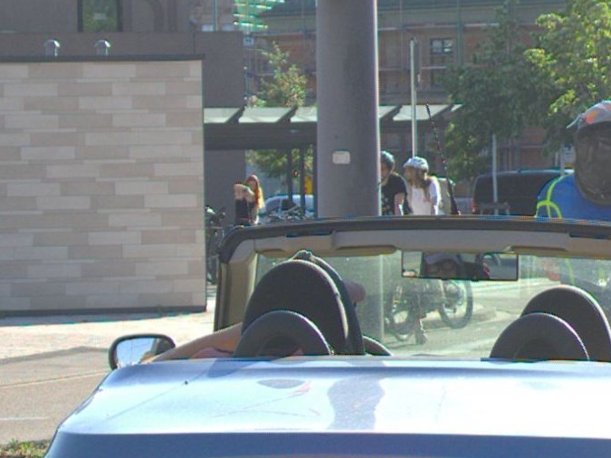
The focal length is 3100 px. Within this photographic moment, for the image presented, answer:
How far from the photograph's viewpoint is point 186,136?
34921 millimetres

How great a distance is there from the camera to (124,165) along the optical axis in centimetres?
3481

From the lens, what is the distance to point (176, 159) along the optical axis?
34.9 m

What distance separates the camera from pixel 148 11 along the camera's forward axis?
7306cm

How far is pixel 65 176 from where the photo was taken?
3474 cm

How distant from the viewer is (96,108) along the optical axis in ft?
114

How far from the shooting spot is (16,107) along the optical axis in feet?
114

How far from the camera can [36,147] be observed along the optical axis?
3467 cm

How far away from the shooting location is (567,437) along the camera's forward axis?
5.90 m
